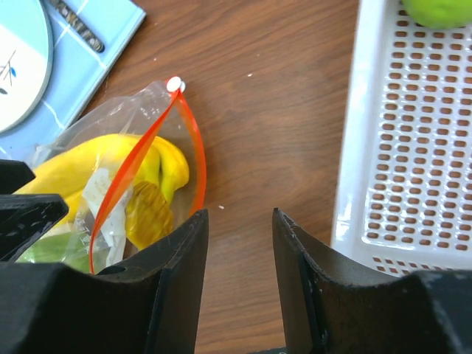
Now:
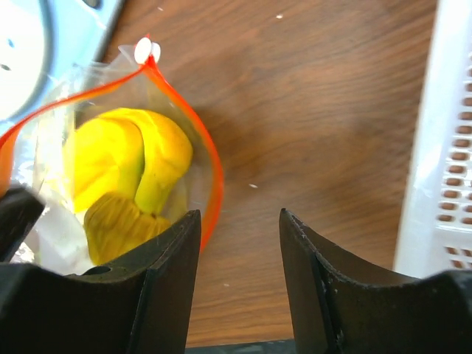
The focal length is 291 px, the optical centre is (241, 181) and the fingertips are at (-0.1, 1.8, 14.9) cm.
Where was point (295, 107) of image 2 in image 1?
[259, 143]
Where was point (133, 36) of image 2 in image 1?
[128, 77]
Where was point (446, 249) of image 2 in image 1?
[373, 259]
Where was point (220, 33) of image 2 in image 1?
[202, 82]
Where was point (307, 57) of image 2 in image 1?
[270, 106]
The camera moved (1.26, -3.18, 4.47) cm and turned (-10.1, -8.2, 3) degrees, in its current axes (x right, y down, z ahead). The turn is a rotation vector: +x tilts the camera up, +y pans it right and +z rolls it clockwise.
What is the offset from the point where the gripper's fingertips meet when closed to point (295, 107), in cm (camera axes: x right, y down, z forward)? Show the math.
Same point in image 1: (259, 143)
Lens distortion: small
Corrected for the turn = (259, 143) rotated by (10.1, 8.2, -3) degrees = (300, 86)
Shift in y = 86 - 107 = -21 px
Pixels from centre = 86 - 181 = -95 px
Depth = (focal length × move down - pixels from centre × move ahead) / shift = (291 × (-3.18) - (-95) × 4.47) / (-21) = (-925.38 - (-424.65)) / (-21) = -500.73 / (-21) = 23.8 cm
Right of the camera = (x - centre x) × depth / focal length = (295 - 241) × 23.8 / 291 = 4.4 cm
Down from the camera = (y - centre y) × depth / focal length = (107 - 181) × 23.8 / 291 = -6.1 cm
From the fingertips = (right, down, depth) - fingertips = (4.4, -6.1, 23.8) - (-0.1, 1.8, 14.9) = (4.5, -7.9, 8.9) cm
Between the fingers? no
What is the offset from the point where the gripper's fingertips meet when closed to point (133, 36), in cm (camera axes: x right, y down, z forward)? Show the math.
Same point in image 1: (128, 77)
Lens distortion: small
Corrected for the turn = (128, 77) rotated by (10.1, 8.2, -3) degrees = (160, 27)
Shift in x = 160 - 133 = 27 px
Pixels from centre = 160 - 241 = -81 px
Depth = (focal length × move right - pixels from centre × move ahead) / shift = (291 × 1.26 - (-81) × 4.47) / 27 = (366.66 - (-362.07)) / 27 = 728.73 / 27 = 27.0 cm
Right of the camera ≈ -10.2 cm
Down from the camera ≈ -13.6 cm
From the fingertips = (right, down, depth) - fingertips = (-10.2, -13.6, 27.0) - (-0.1, 1.8, 14.9) = (-10.1, -15.4, 12.1) cm
Between the fingers? no
